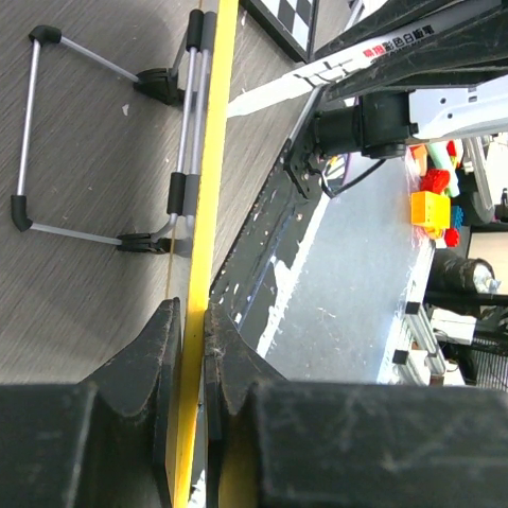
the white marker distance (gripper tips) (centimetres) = 11.7
